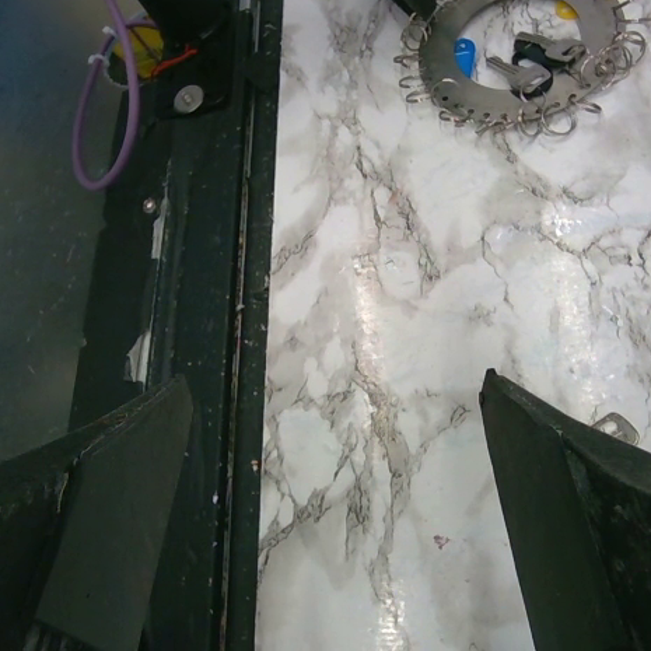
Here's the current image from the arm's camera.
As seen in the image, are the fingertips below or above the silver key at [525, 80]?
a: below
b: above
a: below
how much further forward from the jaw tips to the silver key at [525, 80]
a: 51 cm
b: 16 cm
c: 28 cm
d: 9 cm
c: 28 cm
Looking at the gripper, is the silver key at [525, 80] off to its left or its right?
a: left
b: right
b: right
